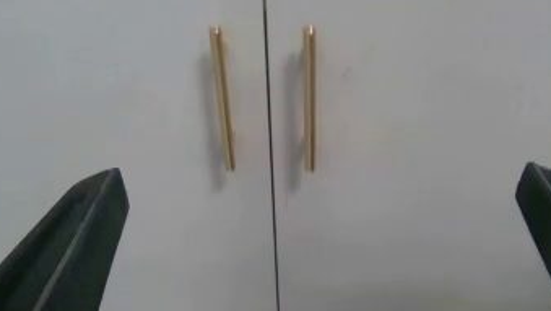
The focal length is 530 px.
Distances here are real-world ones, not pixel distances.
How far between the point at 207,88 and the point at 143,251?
22.9 cm

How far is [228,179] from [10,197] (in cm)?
24.1

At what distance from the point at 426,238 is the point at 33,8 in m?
0.454

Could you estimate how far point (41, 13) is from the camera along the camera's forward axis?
18.26 inches

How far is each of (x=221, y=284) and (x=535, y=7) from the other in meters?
0.444

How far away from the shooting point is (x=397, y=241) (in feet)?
1.955

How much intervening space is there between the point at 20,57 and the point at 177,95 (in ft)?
0.468

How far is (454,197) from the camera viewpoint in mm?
559

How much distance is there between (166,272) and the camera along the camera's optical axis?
634mm

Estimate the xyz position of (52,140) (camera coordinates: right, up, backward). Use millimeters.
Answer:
(-222, 14, -534)

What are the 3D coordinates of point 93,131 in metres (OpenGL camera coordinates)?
(-0.179, 0.023, -0.526)

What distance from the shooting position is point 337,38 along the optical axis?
467 mm

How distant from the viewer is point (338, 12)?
0.454m

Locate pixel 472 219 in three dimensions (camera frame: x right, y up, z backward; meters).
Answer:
(0.216, -0.070, -0.574)

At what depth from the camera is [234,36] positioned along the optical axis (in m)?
0.469

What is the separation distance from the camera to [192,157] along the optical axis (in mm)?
540

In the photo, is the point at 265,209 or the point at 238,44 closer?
the point at 238,44

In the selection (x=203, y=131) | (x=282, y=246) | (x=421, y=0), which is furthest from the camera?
(x=282, y=246)

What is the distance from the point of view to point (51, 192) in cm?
57.1

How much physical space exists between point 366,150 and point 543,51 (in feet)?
0.588

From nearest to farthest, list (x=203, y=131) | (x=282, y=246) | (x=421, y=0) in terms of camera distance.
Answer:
(x=421, y=0)
(x=203, y=131)
(x=282, y=246)

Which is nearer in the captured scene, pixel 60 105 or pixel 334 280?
pixel 60 105

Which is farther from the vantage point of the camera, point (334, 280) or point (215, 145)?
point (334, 280)
